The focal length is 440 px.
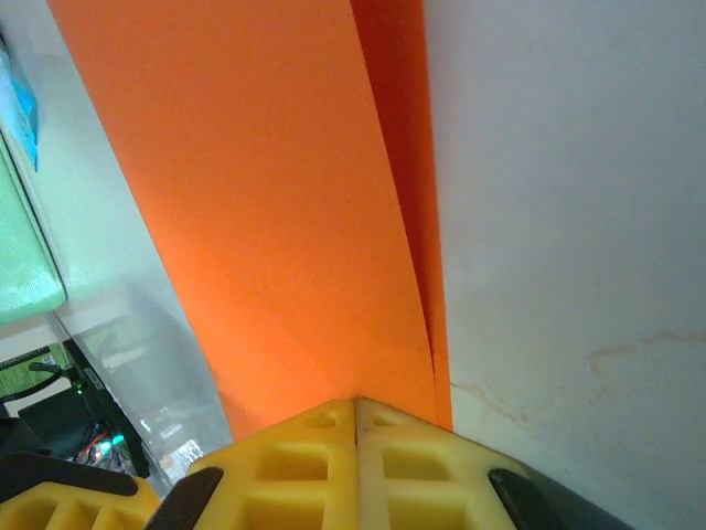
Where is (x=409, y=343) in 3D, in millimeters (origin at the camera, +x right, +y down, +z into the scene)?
(10, 13, 74)

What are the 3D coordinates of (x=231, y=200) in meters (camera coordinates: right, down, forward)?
(-0.028, -0.015, 0.101)

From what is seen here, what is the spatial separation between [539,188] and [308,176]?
41 mm

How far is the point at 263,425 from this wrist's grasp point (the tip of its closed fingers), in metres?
0.06

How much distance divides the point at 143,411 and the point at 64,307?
0.21 meters

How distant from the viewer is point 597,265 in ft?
0.16

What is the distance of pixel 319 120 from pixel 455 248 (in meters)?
0.03

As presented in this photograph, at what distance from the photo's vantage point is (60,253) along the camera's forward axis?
337mm

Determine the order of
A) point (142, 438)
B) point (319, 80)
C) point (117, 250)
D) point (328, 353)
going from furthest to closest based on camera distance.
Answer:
1. point (142, 438)
2. point (117, 250)
3. point (328, 353)
4. point (319, 80)

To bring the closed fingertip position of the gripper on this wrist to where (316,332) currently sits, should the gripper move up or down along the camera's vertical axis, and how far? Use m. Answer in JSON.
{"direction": "up", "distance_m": 0.019}

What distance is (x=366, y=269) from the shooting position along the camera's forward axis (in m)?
0.07

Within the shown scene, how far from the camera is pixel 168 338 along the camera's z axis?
0.19m

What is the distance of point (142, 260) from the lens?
0.584 feet

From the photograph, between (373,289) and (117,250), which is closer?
(373,289)

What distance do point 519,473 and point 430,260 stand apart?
0.111 feet

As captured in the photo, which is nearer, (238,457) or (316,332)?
(238,457)

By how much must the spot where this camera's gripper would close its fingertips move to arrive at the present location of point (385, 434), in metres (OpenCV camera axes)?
(0.005, -0.005, -0.020)

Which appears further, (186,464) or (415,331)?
(186,464)

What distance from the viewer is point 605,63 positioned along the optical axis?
0.04m

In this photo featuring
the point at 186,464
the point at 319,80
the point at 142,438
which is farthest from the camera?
the point at 142,438

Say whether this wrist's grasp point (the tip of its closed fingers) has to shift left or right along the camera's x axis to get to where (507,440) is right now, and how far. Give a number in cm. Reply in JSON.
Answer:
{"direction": "right", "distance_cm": 2.3}

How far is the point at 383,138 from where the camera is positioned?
0.06 m

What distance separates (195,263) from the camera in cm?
13.1

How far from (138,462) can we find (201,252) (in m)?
0.34

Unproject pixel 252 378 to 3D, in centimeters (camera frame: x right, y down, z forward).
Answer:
(-3.0, 3.4, 13.0)

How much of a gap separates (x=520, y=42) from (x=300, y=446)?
6.5 cm

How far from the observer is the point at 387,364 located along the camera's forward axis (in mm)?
81
